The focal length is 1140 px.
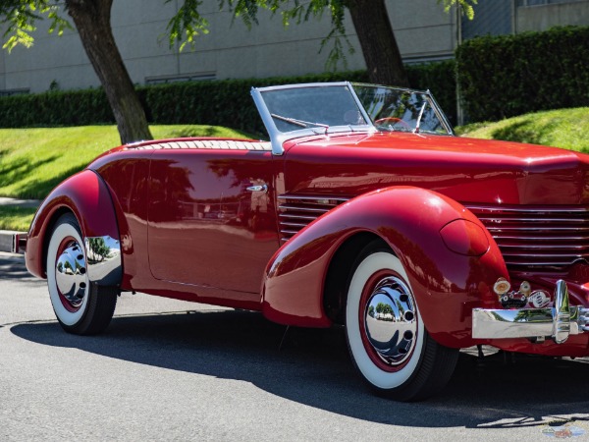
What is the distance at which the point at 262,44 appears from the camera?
1017 inches

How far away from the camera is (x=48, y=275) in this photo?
7957 millimetres

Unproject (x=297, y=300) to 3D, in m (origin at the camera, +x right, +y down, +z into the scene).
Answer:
(0.02, 0.42, 6.05)

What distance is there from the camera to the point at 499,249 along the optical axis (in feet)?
17.6

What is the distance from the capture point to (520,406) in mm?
5453

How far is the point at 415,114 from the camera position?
7.40 meters

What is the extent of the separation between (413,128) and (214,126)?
16077 mm

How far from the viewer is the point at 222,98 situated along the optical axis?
24422 mm

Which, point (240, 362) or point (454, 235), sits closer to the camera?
point (454, 235)

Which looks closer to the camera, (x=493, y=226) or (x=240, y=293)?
(x=493, y=226)

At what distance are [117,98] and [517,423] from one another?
13744mm

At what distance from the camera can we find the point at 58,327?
316 inches

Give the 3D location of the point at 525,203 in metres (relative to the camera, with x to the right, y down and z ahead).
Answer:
(1.12, -0.08, 5.55)

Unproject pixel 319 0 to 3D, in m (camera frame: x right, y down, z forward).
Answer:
(0.30, -2.63, 13.62)

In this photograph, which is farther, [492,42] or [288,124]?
[492,42]

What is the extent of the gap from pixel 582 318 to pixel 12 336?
4030 millimetres

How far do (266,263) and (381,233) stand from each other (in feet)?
4.07

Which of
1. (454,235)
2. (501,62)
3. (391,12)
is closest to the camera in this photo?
(454,235)

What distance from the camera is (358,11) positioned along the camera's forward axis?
49.3 feet

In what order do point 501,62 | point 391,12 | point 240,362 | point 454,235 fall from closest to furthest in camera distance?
point 454,235 < point 240,362 < point 501,62 < point 391,12

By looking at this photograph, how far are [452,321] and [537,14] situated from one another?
52.0 feet

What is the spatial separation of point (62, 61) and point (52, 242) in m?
24.6

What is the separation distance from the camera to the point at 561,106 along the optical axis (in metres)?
17.0
